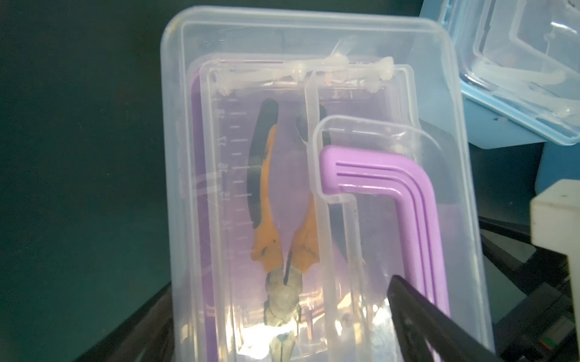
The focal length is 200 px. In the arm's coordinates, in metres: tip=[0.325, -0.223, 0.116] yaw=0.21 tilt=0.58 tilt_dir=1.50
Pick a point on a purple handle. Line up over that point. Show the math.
Purple handle: pixel (408, 201)
Where the gripper would land: (269, 241)
Gap right in the picture ≈ 0.044 m
Gap up in the picture ≈ 0.039 m
Picture right, in the arm's axes = (cos(yaw), sin(yaw)) = (cos(0.21), sin(0.21)) = (0.978, 0.208)
Picture up, in the arm's axes = (-sin(yaw), cos(yaw)) = (-0.208, 0.978)
Move = gap right * picture right + gap up * picture up = 0.044 * (0.978, 0.208) + 0.039 * (-0.208, 0.978) = (0.035, 0.047) m
Goal = tip + move = (0.325, -0.223) + (0.035, 0.047) = (0.360, -0.176) m
Length of the move = sqrt(0.035^2 + 0.047^2) = 0.059 m
Already lined up (within 0.02 m)? 0.059 >= 0.02, so no
